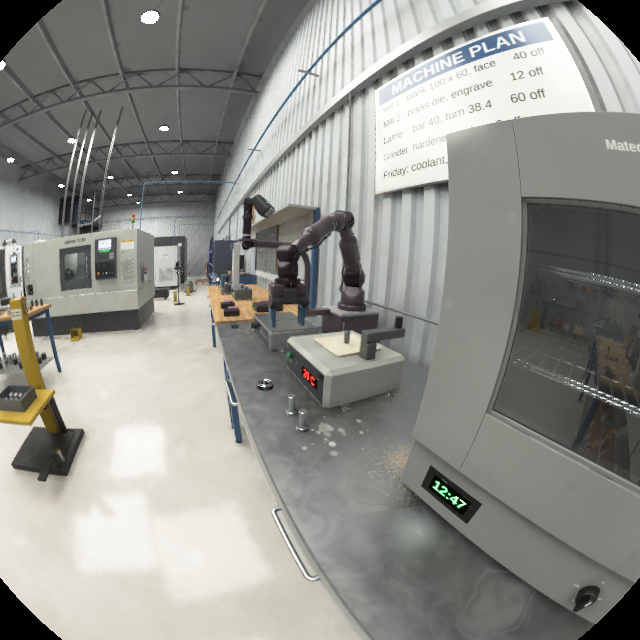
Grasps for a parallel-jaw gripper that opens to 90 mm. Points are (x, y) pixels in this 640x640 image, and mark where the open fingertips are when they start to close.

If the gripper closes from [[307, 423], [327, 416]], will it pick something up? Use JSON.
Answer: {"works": false, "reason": "finger_hits_object"}

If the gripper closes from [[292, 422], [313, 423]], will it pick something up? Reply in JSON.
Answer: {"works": true}

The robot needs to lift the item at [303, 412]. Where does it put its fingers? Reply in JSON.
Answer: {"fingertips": [[289, 422], [316, 422]]}

